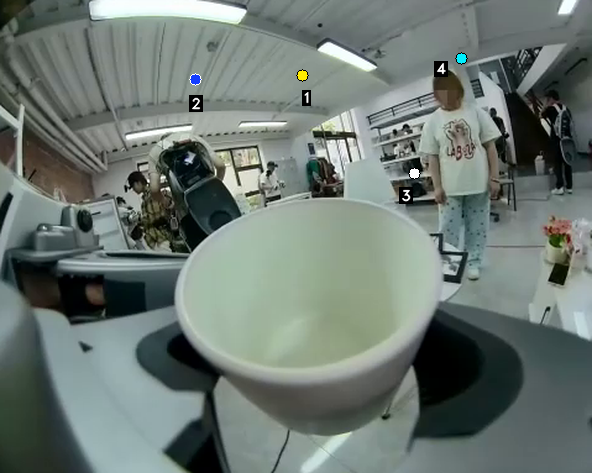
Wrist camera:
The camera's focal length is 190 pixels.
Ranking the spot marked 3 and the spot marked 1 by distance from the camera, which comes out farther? spot marked 3
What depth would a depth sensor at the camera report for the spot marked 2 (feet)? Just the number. 6.6
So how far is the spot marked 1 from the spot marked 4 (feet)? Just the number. 10.0
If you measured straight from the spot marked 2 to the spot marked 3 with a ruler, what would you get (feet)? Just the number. 13.7
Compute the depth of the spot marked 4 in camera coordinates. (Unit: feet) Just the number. 5.4
